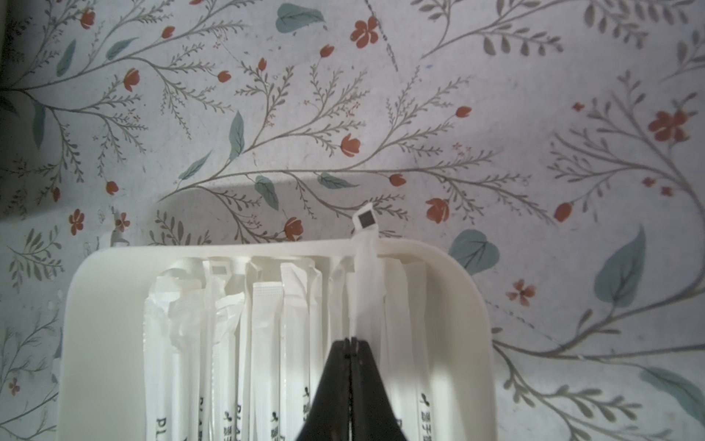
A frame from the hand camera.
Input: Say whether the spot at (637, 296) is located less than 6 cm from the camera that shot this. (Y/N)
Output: N
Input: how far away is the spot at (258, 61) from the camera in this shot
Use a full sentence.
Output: The spot at (258, 61) has a depth from the camera of 15.4 cm.
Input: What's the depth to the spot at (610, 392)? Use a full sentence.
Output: Looking through the camera, the spot at (610, 392) is about 10.1 cm away.
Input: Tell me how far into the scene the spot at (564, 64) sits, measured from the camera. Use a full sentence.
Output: The range from the camera to the spot at (564, 64) is 11.4 cm.
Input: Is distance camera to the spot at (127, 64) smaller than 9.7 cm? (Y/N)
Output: N
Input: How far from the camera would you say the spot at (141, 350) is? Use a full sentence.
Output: The distance from the camera to the spot at (141, 350) is 14.3 cm.
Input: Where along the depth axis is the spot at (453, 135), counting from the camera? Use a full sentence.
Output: The camera's distance to the spot at (453, 135) comes out to 12.3 cm.
